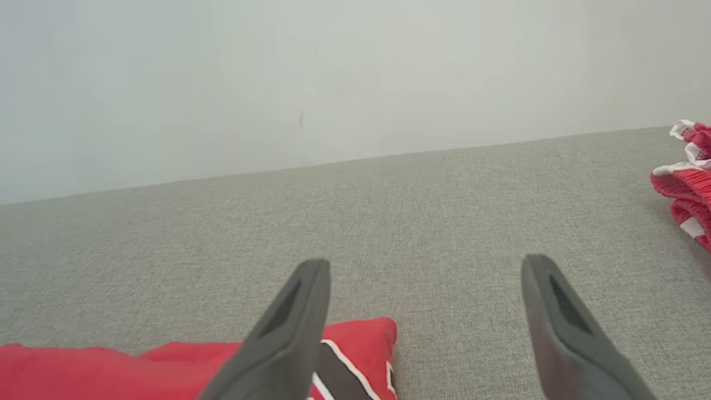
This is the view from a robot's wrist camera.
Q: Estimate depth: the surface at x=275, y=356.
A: About 0.080 meters from the camera.
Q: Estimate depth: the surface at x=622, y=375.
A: About 0.069 meters from the camera.
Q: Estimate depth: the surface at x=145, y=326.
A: About 0.278 meters from the camera.
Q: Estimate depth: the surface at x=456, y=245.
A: About 0.301 meters from the camera.
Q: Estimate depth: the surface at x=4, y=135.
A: About 0.683 meters from the camera.
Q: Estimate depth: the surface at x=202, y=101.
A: About 0.646 meters from the camera.
